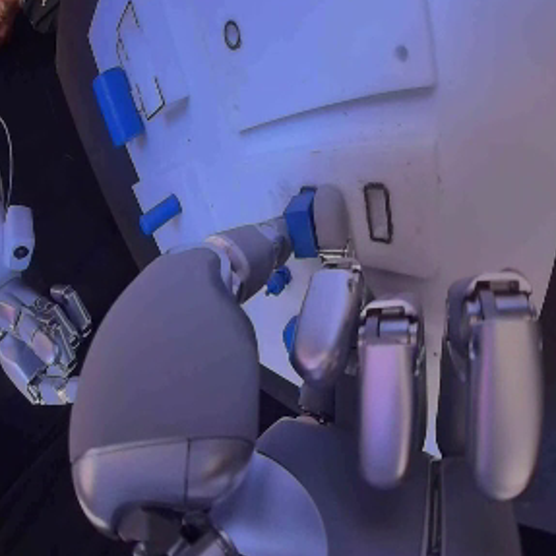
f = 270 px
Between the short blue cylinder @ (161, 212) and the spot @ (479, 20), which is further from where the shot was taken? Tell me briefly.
The short blue cylinder.
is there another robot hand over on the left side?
yes, part of another robot hand shows at the left edge.
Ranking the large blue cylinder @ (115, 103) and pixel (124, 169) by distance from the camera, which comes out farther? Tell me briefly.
Pixel (124, 169) is deeper.
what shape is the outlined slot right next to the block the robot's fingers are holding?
a rectangle
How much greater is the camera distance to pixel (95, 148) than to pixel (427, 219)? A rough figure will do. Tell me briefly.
About 299mm.
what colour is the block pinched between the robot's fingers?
the block is blue.
